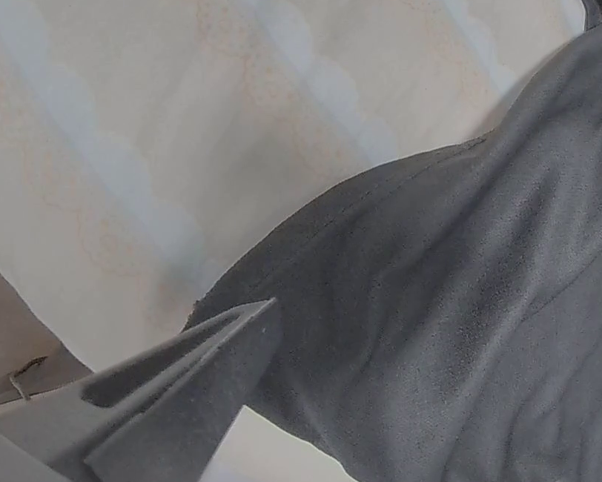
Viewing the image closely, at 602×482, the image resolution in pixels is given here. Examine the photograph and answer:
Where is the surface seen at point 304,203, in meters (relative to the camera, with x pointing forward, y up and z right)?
(0.147, 0.014, 0.001)

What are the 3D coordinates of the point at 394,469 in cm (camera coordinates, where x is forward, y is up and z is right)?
(16.4, -10.2, 3.3)

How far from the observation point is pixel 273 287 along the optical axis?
13.9 cm

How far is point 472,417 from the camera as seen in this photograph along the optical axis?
0.176 meters

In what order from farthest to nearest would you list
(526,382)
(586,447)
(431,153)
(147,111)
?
(586,447) > (526,382) > (431,153) > (147,111)

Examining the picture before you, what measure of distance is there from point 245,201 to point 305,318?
0.046m

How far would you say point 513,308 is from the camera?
16.0 centimetres

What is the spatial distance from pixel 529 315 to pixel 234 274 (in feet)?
0.447

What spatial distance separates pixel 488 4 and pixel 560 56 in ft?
0.164

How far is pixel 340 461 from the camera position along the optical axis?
15.9cm

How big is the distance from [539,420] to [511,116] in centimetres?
17.8

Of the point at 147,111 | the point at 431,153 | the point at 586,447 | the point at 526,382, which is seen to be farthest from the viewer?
the point at 586,447

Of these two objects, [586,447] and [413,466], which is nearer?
[413,466]

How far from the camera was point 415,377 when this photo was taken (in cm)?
15.9

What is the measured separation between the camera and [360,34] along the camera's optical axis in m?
0.139

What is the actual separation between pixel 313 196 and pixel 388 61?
0.062 m

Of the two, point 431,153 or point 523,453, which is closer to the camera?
point 431,153

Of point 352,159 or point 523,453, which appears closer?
point 352,159

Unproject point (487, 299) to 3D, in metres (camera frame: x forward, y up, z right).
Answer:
(0.165, -0.030, 0.081)

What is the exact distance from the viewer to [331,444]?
154mm

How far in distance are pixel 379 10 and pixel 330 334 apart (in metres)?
0.129

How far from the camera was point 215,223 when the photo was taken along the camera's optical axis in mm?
141

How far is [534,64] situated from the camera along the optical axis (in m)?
0.158
